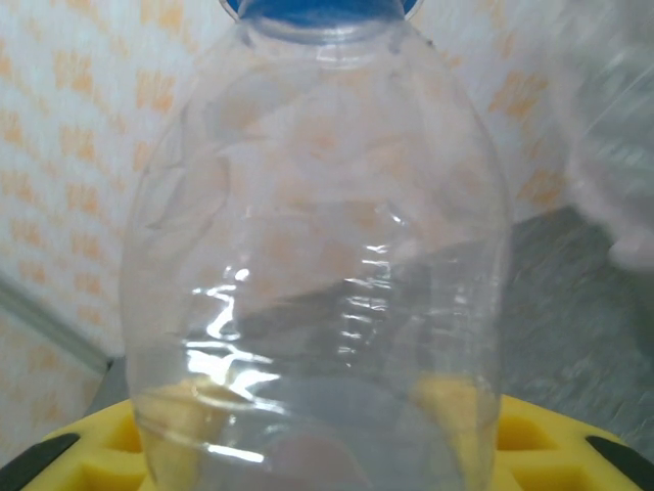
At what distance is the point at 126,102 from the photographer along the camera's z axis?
47.1 centimetres

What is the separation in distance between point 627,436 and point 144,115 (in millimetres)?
567

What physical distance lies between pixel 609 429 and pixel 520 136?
29.8 centimetres

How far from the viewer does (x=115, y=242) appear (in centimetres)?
61.8

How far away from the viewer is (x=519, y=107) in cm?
42.5

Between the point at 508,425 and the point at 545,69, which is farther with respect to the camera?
the point at 545,69

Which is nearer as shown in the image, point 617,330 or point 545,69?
point 617,330

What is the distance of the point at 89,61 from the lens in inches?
17.48

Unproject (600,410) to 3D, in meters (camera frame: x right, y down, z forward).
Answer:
(0.216, 0.135, 0.317)

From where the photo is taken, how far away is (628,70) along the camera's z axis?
19.0 centimetres

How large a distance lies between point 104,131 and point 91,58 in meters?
0.088

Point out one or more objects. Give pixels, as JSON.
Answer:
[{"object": "bottle", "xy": [316, 256]}]

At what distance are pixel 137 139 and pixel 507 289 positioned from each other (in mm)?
479

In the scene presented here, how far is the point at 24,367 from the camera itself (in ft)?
2.305

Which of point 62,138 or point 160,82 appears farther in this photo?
point 62,138

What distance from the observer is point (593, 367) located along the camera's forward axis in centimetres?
34.3

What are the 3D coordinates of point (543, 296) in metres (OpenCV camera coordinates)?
(0.223, 0.057, 0.417)

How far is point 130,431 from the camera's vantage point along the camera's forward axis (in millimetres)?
66
